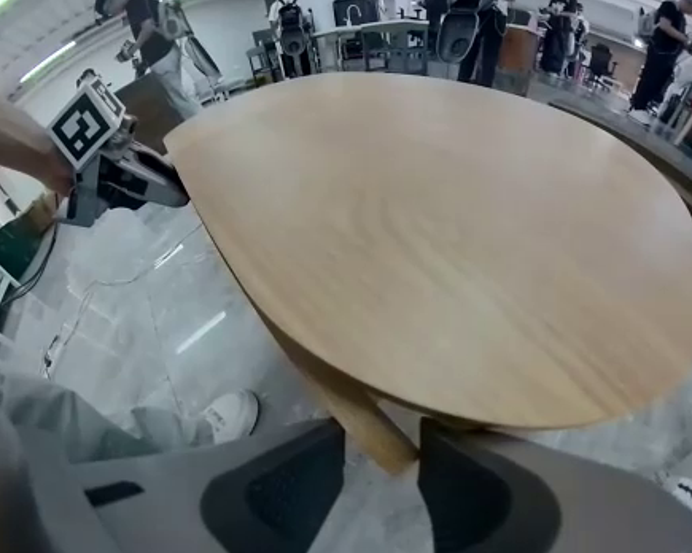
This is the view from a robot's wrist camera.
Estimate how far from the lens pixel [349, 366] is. about 7.9 centimetres
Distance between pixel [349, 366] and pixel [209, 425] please about 48.8 centimetres
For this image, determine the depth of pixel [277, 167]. about 15.7 centimetres
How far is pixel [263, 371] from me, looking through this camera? about 54.5 centimetres
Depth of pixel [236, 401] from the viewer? about 45.2 centimetres
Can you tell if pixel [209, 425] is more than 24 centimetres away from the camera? yes
